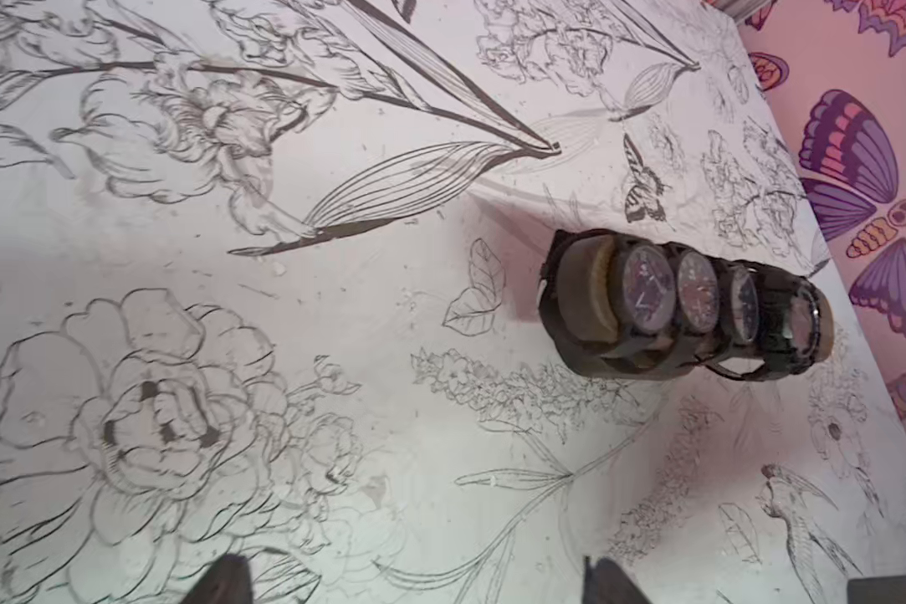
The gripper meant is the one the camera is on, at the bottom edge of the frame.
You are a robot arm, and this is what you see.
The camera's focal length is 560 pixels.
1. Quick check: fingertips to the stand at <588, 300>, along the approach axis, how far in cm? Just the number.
16.3
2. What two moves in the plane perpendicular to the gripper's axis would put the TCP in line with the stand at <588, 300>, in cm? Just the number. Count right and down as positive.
(7.7, 4.0)
